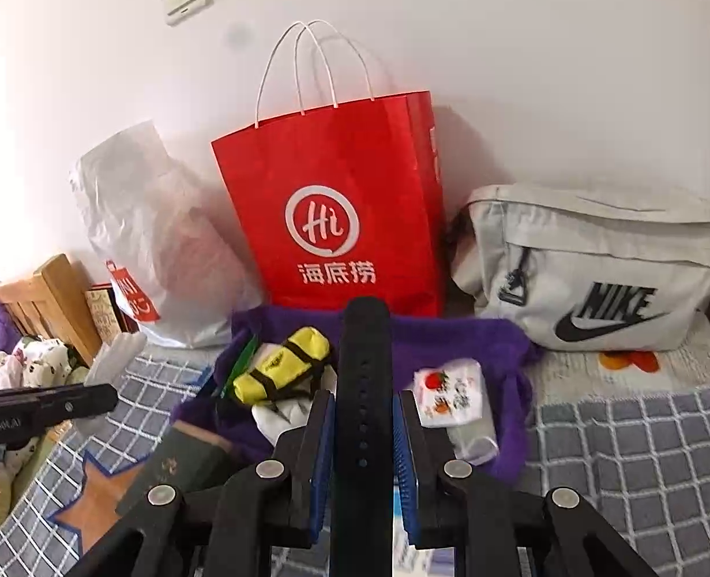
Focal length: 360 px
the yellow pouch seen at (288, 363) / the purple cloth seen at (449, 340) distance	17.8 cm
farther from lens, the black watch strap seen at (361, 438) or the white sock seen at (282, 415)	the white sock
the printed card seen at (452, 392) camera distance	29.8 cm
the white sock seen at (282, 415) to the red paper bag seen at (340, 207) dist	21.5 cm
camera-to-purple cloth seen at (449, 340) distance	38.5 cm
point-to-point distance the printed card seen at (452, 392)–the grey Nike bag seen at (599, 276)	19.0 cm
